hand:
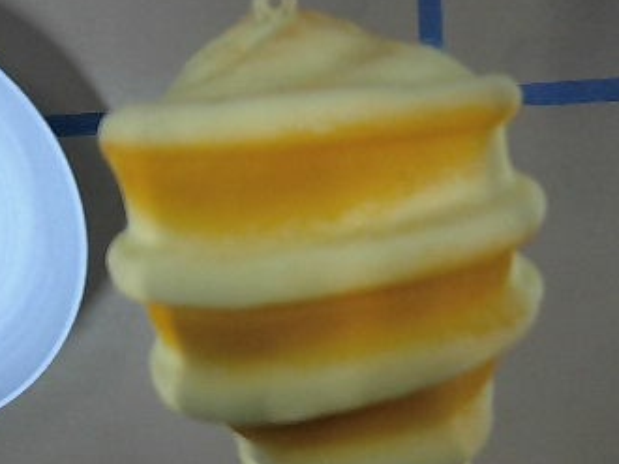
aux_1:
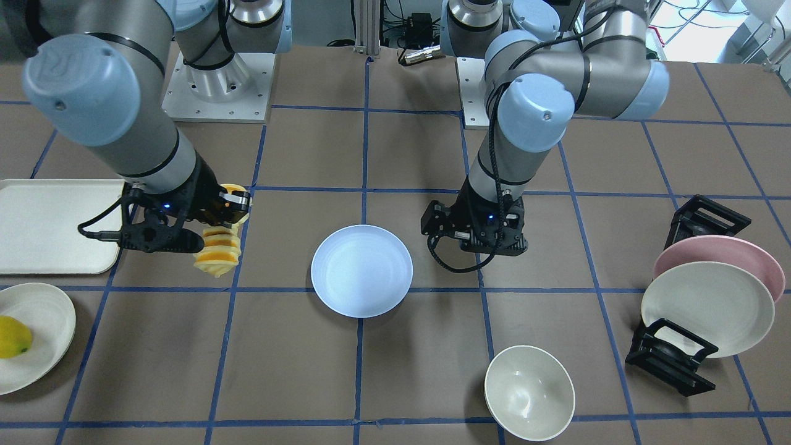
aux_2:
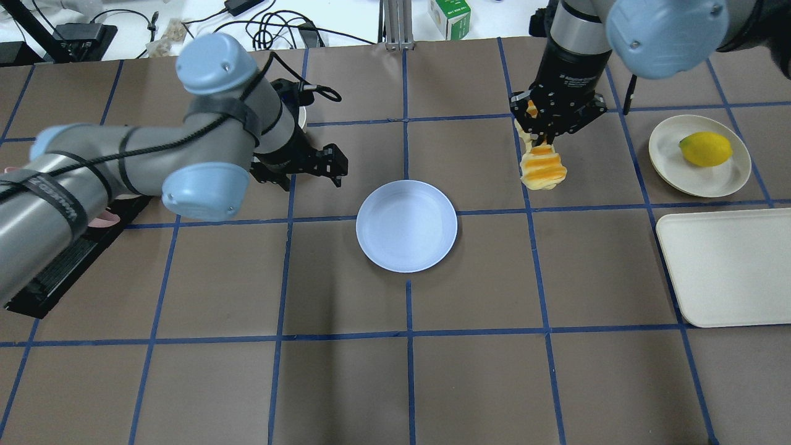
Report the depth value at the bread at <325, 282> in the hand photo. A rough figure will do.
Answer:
Approx. 10 cm.
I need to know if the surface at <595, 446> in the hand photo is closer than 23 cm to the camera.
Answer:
No.
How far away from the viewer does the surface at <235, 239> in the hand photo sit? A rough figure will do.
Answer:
Approx. 10 cm.
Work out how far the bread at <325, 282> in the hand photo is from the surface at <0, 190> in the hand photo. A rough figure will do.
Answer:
Approx. 32 cm.
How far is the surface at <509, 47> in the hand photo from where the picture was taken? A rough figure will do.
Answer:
Approx. 36 cm.
